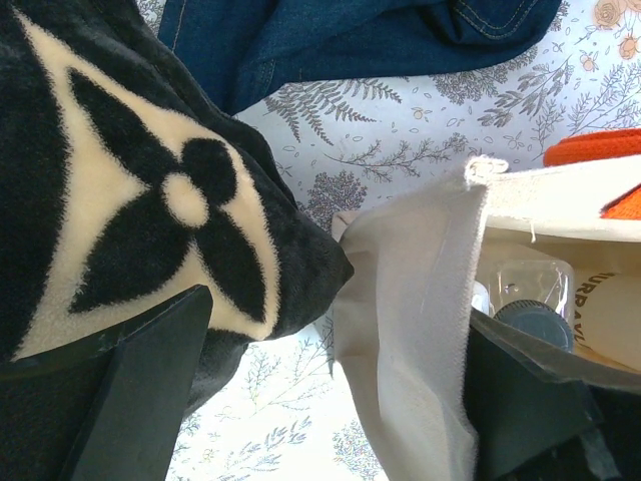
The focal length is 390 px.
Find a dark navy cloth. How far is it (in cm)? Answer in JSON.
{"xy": [243, 29], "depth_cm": 30.6}
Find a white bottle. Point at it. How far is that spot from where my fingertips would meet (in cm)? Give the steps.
Where the fingertips would meet: pixel (313, 294), depth ~ 14.9 cm
White bottle: pixel (608, 296), depth ~ 29.5 cm
Forward = object depth - fingertip depth = 29.5 - 14.9 = 14.6 cm
Right of the fingertips ~ 22.2 cm
Down from the fingertips ~ 2.0 cm
Distance = sqrt(forward**2 + right**2 + down**2) = sqrt(14.6**2 + 22.2**2 + 2.0**2) = 26.6 cm
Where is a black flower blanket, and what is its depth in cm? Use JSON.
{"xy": [141, 195], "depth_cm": 14.8}
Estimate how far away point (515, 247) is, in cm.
20.3
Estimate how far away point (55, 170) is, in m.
0.129
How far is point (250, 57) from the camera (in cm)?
25.5
